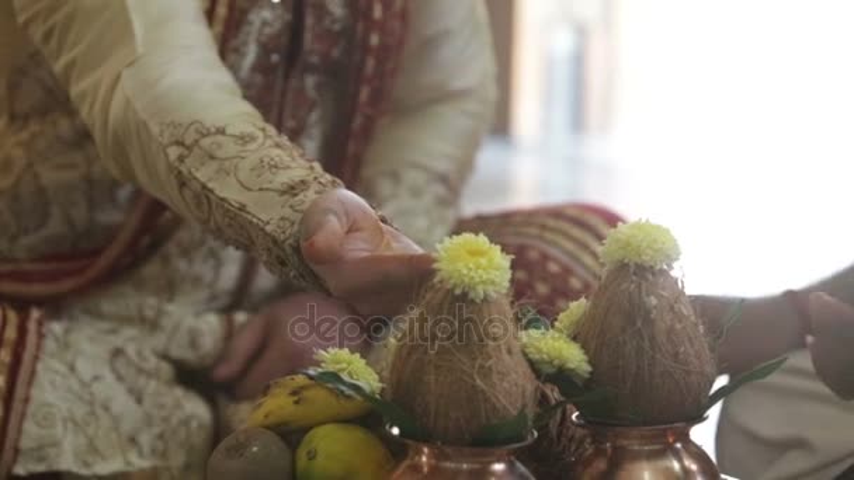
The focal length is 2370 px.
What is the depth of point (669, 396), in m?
1.762
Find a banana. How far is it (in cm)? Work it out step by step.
Position in the image: (304, 406)
Opposite edges: (253, 407), (367, 403)
Apparent size = √((367 − 253)² + (407 − 403)²) = 114 px
True size ≈ 8.9 cm
Depth = focal length × true size / apparent size = 2370 × 8.9 / 114 = 185.0 cm
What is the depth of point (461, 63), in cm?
277.9
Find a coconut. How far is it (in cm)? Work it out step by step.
Position in the image: (646, 331)
Opposite edges: (627, 225), (663, 423)
Apparent size = √((663 − 627)² + (423 − 225)²) = 201 px
True size ≈ 15.1 cm
Depth = focal length × true size / apparent size = 2370 × 15.1 / 201 = 178.0 cm
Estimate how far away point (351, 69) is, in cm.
259.1
